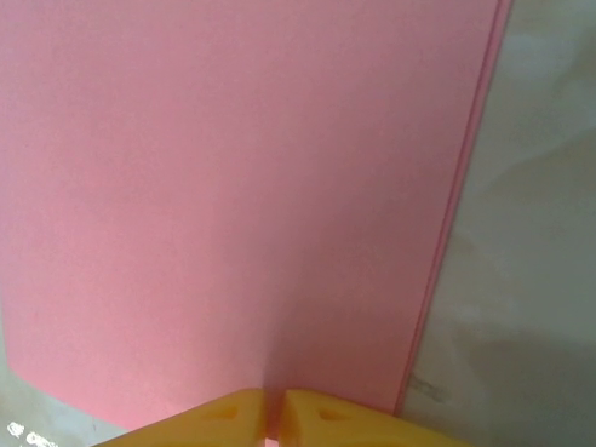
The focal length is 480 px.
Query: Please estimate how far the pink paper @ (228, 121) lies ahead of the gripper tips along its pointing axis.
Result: 6 millimeters
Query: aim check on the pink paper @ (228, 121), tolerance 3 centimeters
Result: No
